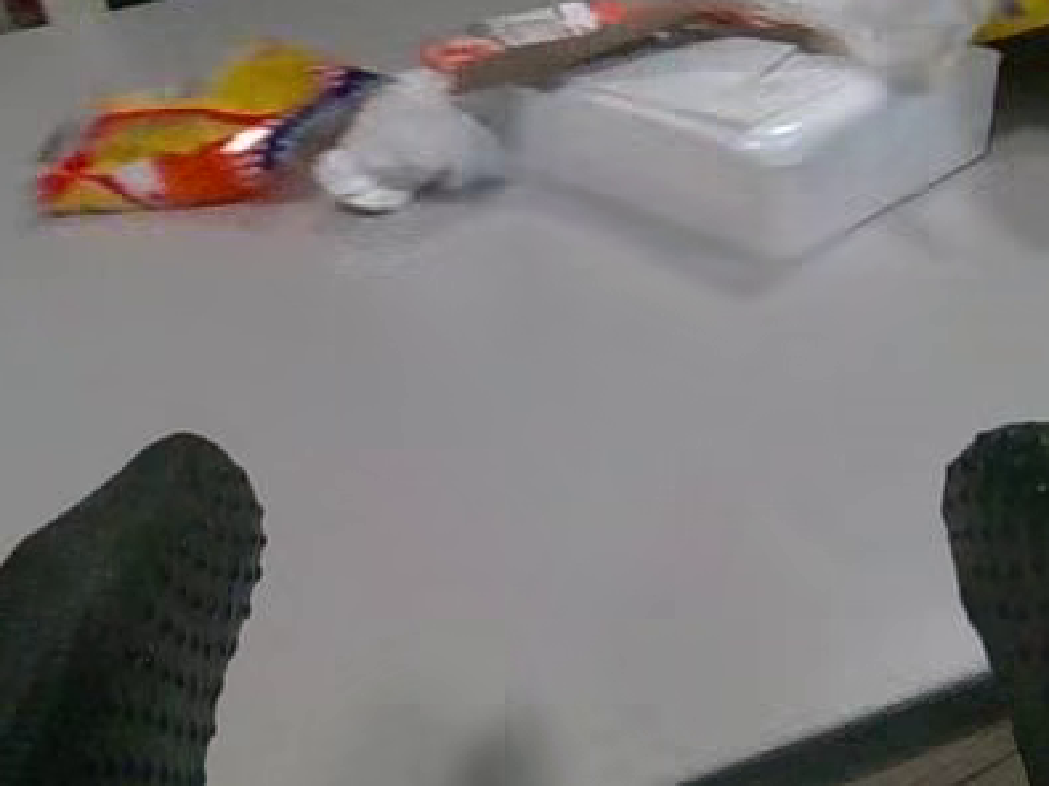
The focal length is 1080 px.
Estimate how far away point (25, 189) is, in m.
0.452
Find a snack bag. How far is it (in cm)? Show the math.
Position in the image: (213, 147)
Opposite edges: (38, 205), (376, 77)
Size in the image = √((376 − 38)² + (205 − 77)²) = 361 px
Actual size ≈ 14.0 cm
Distance from the camera = focal length × actual size ÷ size in the image = 1080 × 14.0 ÷ 361 = 41.9 cm
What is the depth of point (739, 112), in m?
0.332
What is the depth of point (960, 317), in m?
0.284
